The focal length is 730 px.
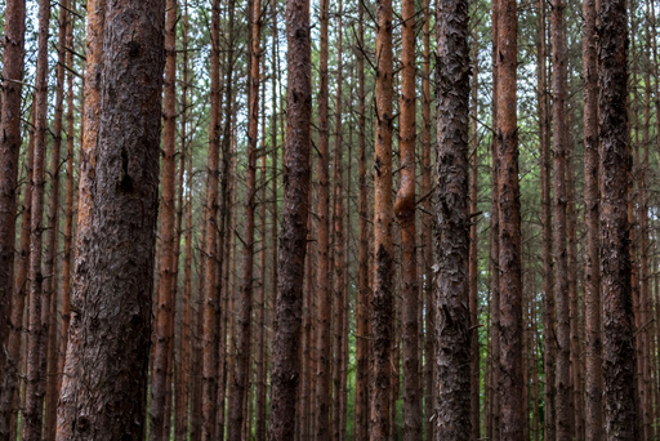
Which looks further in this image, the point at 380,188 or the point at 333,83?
the point at 333,83

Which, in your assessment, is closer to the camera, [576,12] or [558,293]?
[558,293]

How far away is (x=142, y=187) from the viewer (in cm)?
329

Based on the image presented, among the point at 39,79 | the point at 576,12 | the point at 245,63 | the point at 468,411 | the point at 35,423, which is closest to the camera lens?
the point at 468,411

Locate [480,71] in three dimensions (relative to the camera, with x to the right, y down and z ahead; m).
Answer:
(3.90, -3.84, 18.73)

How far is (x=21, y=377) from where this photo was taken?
647 cm

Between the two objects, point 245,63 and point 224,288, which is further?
point 245,63

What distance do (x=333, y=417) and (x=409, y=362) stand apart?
11.5m

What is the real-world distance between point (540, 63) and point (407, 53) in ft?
14.5

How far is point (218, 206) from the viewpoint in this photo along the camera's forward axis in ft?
39.2

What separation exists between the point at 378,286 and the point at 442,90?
410 cm

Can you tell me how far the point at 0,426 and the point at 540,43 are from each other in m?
10.5

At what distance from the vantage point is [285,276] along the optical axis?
6721 mm

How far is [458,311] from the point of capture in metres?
4.78

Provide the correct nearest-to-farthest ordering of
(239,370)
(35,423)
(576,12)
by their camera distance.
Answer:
(35,423), (239,370), (576,12)

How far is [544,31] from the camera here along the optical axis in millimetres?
14422

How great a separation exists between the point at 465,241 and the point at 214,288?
281 inches

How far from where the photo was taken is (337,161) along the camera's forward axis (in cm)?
1585

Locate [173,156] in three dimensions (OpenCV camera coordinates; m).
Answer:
(-2.27, -0.93, 11.55)

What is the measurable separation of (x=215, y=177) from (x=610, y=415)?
8.12 meters

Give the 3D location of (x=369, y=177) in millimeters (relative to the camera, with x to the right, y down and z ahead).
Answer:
(911, -943, 16319)

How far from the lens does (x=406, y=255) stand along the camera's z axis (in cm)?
891

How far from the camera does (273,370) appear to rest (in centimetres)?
669
